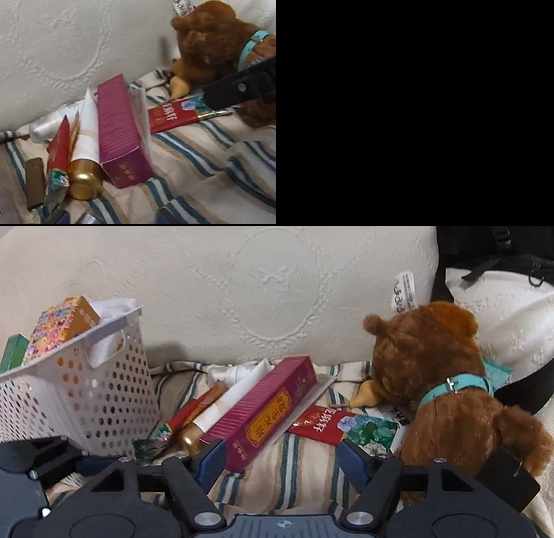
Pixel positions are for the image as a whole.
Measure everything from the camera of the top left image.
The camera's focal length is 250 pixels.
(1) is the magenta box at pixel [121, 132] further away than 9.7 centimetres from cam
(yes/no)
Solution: yes
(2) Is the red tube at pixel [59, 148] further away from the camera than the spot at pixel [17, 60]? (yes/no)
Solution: no
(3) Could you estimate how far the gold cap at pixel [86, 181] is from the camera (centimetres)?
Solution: 21.2
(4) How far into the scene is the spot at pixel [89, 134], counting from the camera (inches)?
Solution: 10.0
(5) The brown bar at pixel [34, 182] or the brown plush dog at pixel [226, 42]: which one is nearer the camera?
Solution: brown bar
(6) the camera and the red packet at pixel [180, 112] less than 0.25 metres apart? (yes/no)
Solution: no
